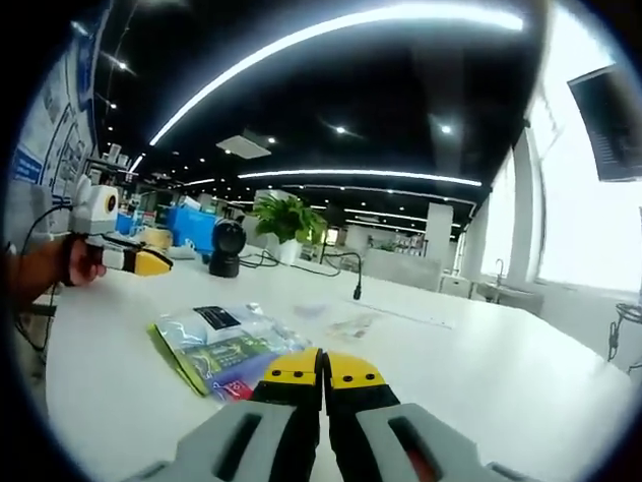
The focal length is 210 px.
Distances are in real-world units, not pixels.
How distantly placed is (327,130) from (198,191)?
4723 mm

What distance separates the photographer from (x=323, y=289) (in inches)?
22.87

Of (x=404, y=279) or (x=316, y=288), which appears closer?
(x=316, y=288)

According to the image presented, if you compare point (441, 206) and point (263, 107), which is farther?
point (441, 206)

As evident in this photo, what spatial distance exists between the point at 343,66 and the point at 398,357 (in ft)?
8.88

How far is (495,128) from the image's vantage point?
6.210 ft

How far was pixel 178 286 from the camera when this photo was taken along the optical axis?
0.34 meters

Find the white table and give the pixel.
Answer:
(524, 383)

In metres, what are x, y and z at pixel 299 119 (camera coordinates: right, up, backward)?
(-0.377, 1.982, -3.101)

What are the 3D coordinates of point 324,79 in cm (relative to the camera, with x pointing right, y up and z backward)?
(1.3, 202.8, -214.8)

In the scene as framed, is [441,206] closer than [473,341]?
No

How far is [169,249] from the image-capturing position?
1.692 ft

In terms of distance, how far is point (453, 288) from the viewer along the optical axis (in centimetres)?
246.9

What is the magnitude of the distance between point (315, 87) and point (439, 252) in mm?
4485

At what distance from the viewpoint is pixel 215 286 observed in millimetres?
405

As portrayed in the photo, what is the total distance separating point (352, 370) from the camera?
82 millimetres

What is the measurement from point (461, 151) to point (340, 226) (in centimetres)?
311.2

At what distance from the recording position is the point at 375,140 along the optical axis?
3241 millimetres
